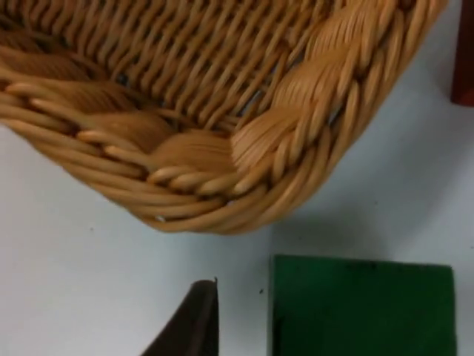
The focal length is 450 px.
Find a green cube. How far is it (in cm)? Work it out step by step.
Position in the image: (363, 307)
Edges: (269, 305), (455, 305)
Size in pixels = 455 - 269 = 186 px
Physical size: about 4.9 cm
Depth = focal length * physical size / size in pixels = 450 * 4.9 / 186 = 11.9 cm
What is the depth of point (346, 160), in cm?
17.9
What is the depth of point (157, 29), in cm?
17.6
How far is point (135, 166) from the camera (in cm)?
11.4
